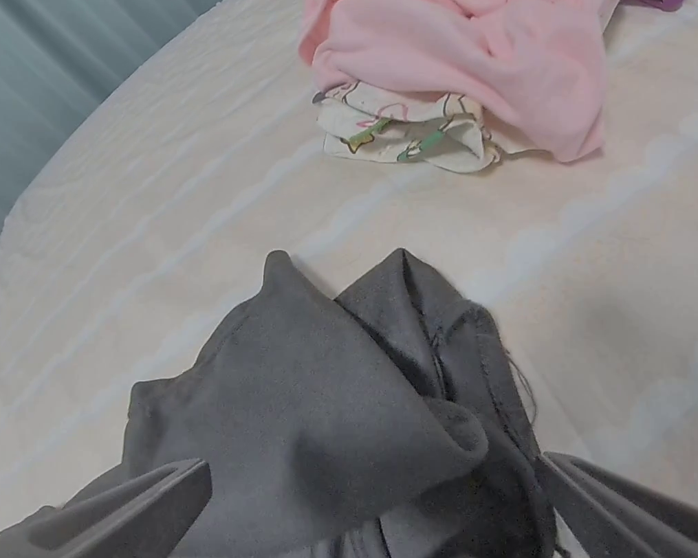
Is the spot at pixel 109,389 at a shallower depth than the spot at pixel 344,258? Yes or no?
no
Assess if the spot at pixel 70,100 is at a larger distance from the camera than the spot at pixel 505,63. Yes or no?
yes
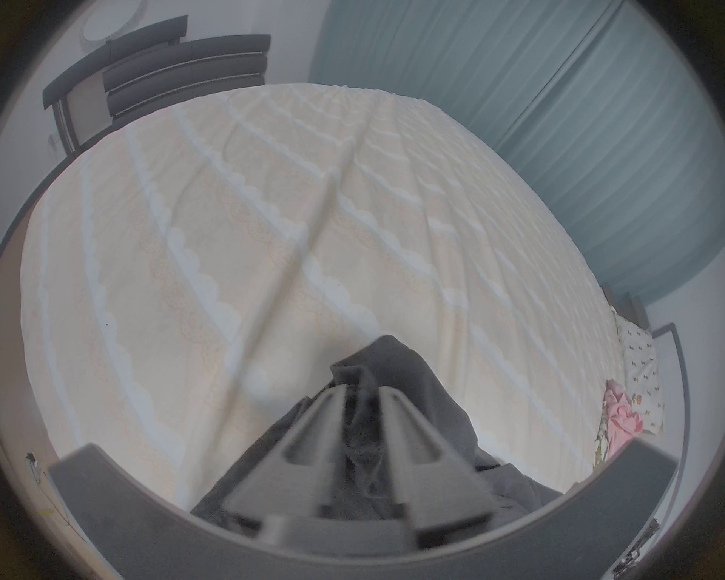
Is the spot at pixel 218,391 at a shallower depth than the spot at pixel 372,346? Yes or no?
yes
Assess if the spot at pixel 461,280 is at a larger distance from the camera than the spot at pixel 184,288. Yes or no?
yes
